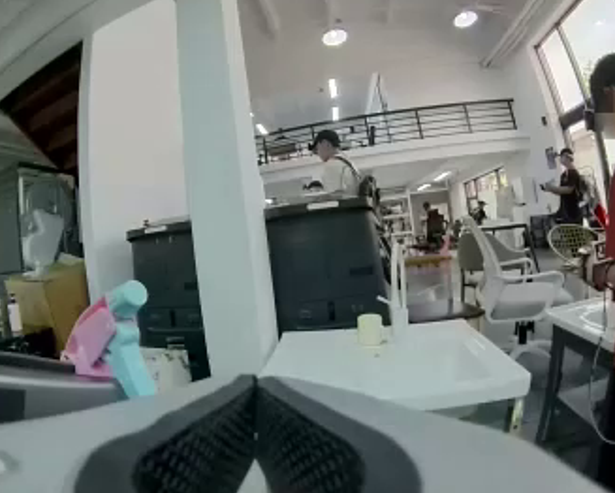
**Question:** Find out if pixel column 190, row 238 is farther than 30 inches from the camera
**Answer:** Yes.

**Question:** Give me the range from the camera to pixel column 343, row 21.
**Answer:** 5.017 meters.

